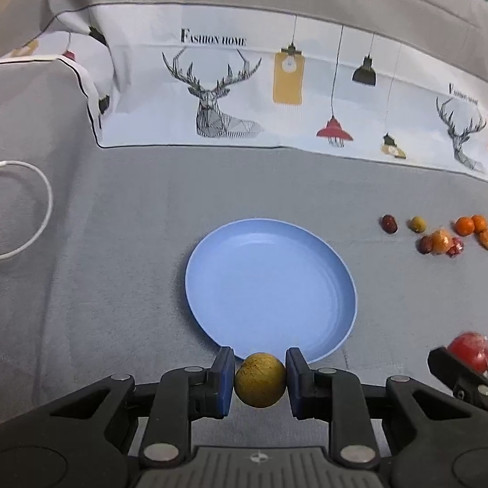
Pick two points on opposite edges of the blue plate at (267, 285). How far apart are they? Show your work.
Physical size ≈ 19.8 cm
Edges: (185, 282), (356, 297)
Apparent size = √((356 - 185)² + (297 - 282)²) = 172 px
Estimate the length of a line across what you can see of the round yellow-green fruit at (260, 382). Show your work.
Physical size ≈ 2.2 cm
Edges: (260, 352), (260, 407)
Apparent size = 407 - 352 = 55 px
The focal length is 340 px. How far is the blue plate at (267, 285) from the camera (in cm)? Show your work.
Depth = focal length · physical size / apparent size = 340 · 19.8 / 172 = 39.1 cm
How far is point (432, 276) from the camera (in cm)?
46.4
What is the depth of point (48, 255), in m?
0.313
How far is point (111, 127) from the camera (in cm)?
50.5
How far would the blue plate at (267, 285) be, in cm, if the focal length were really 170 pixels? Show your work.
Depth = focal length · physical size / apparent size = 170 · 19.8 / 172 = 19.6 cm
